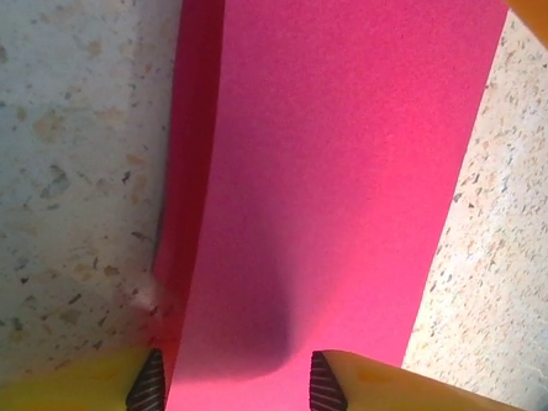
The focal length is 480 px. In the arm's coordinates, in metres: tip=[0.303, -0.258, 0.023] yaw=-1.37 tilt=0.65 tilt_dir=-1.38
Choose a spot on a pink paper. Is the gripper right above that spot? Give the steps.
Pink paper: pixel (361, 31)
Going straight down, the gripper lands at: (207, 340)
Gap right in the picture: about 0.036 m
Gap up in the picture: about 0.059 m
Picture right, in the arm's axes = (cos(yaw), sin(yaw)) = (cos(-1.37), sin(-1.37)) = (0.199, -0.980)
Picture up, in the arm's axes = (-sin(yaw), cos(yaw)) = (0.980, 0.199)
Move = gap right * picture right + gap up * picture up = 0.036 * (0.199, -0.980) + 0.059 * (0.980, 0.199) = (0.065, -0.024) m
Target = tip + move = (0.303, -0.258) + (0.065, -0.024) = (0.368, -0.282) m
Length of the move = sqrt(0.065^2 + (-0.024)^2) = 0.069 m
Lined up (within 0.02 m)? 0.069 >= 0.02, so no
